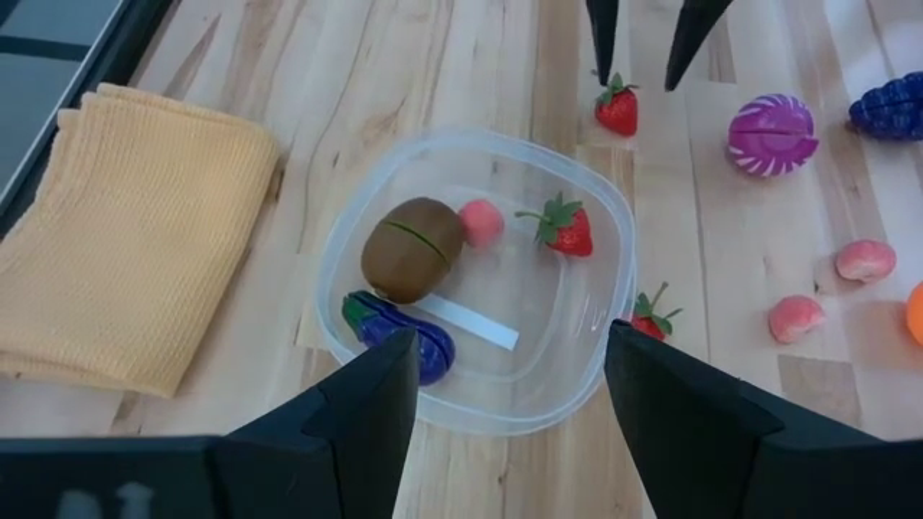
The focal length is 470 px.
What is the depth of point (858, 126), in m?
0.358
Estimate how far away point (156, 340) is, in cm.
25.9
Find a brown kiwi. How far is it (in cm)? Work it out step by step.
Pixel: (414, 244)
Edges: (373, 288), (452, 209)
Apparent size = sqrt((452 - 373)^2 + (288 - 209)^2) = 112 px
True size ≈ 6.5 cm
Depth = focal length * true size / apparent size = 470 * 6.5 / 112 = 27.3 cm
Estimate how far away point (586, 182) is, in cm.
28.6
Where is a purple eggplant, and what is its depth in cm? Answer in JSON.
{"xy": [372, 316], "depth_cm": 26.5}
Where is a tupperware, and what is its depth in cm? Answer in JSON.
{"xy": [550, 296], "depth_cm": 30.1}
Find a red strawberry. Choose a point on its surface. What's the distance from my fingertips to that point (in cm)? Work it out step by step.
Where the fingertips would meet: at (509, 346), depth ≈ 11.0 cm
Red strawberry: at (616, 103), depth ≈ 33.9 cm
Forward = object depth - fingertip depth = 33.9 - 11.0 = 22.9 cm
Right of the fingertips ≈ 9.9 cm
Down from the fingertips ≈ -13.7 cm
Straight-line distance = sqrt(forward^2 + right^2 + down^2) = sqrt(22.9^2 + 9.9^2 + (-13.7)^2) = 28.5 cm
